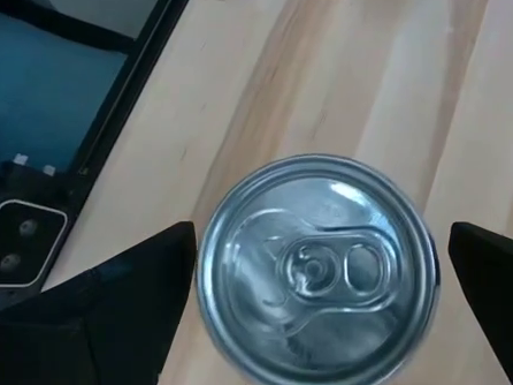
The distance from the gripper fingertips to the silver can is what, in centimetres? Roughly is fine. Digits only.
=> 2
